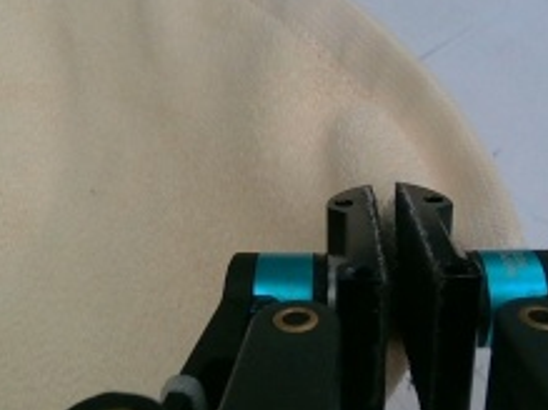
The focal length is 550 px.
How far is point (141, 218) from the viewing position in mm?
195

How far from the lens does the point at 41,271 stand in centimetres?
18.8

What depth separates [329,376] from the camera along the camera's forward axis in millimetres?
60

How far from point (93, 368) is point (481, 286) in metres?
0.13

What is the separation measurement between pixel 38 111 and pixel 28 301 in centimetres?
8.4

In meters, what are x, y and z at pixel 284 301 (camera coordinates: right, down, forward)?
(0.002, 0.013, 0.075)

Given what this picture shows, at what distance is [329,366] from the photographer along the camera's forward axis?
61 mm

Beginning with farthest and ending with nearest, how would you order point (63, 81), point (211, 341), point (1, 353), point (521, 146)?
point (63, 81) > point (521, 146) > point (1, 353) > point (211, 341)

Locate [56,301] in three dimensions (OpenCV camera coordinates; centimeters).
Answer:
(-6.9, 3.1, 18.2)

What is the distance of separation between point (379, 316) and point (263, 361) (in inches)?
0.95

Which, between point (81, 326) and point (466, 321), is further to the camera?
point (81, 326)

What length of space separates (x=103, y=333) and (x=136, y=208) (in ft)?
0.15

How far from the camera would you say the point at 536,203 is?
0.617 ft

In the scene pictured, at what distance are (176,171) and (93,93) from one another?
0.190 feet

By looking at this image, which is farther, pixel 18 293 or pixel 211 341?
pixel 18 293

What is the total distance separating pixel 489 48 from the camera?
0.785ft

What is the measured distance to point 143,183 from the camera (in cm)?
20.2

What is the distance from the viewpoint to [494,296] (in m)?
0.08

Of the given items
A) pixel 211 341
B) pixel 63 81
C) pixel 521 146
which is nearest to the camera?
pixel 211 341

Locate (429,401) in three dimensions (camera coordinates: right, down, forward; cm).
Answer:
(2.4, 3.0, 8.2)

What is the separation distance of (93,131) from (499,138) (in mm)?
159

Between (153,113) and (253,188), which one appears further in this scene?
(153,113)

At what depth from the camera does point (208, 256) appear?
18.4 centimetres
